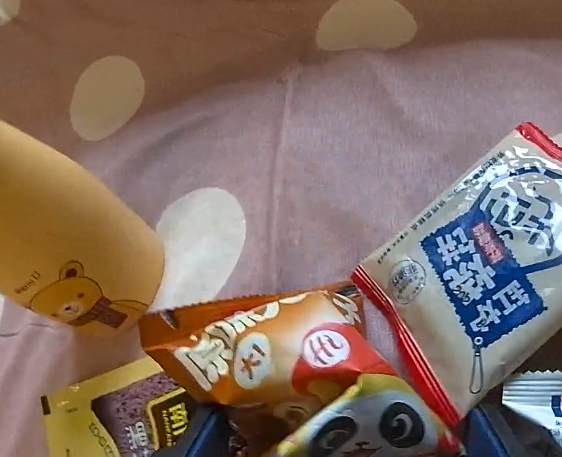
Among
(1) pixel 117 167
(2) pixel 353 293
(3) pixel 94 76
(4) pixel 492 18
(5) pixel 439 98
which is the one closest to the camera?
(2) pixel 353 293

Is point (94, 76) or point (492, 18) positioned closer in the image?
point (492, 18)

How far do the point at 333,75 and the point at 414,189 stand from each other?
10.0 cm

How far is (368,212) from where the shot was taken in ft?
0.540

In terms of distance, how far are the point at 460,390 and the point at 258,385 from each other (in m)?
0.057

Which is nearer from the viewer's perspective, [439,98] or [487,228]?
[487,228]

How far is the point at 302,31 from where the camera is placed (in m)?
0.260

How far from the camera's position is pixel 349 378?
8.7cm

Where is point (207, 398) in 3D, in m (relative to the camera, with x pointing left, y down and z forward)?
(0.022, 0.046, 0.103)

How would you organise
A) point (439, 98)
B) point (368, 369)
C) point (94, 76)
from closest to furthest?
1. point (368, 369)
2. point (439, 98)
3. point (94, 76)

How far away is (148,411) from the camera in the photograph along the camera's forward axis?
0.148 meters

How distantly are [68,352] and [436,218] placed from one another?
0.194 meters

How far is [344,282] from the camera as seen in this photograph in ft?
0.485

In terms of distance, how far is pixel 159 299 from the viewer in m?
0.188

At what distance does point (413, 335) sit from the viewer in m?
0.120

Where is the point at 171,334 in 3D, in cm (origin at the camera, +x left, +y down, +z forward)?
(3.3, 3.0, 11.5)

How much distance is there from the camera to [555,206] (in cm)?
10.6

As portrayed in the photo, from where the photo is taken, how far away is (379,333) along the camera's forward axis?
0.429 ft

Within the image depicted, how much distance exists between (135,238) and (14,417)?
0.139 meters

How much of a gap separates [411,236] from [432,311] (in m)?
0.030

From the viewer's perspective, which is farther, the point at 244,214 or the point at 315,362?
the point at 244,214

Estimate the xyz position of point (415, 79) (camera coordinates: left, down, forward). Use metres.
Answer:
(-0.068, -0.082, 0.199)

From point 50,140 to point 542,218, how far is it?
0.348m
